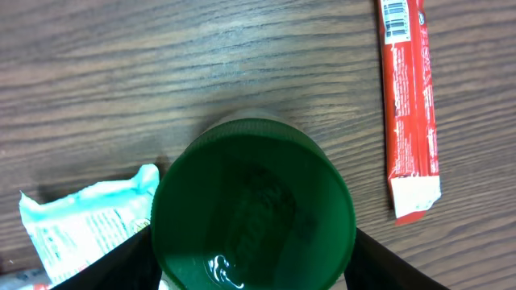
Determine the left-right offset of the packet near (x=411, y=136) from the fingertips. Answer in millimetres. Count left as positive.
-95

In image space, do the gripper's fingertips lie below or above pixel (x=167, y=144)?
below

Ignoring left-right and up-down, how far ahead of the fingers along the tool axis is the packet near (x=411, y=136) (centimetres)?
7.6

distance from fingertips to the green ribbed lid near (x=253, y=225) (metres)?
0.016

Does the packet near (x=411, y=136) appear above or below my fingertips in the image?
above

